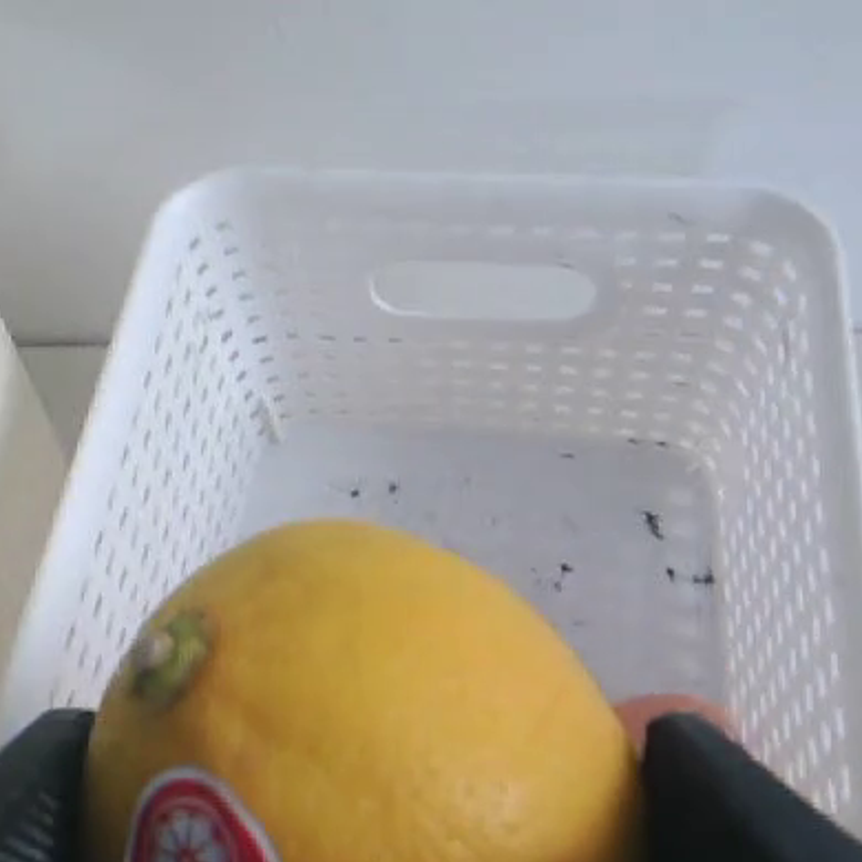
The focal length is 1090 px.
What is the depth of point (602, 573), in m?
0.28
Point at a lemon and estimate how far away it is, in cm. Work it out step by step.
Position in the image: (394, 664)
Edge pixels: (87, 790), (639, 790)
Size in the image = 639 - 87 = 552 px
Physical size ≈ 5.3 cm
Distance = focal length × physical size / size in the image = 1090 × 5.3 / 552 = 10.5 cm
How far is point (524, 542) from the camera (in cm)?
28.5
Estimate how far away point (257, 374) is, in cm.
28.9
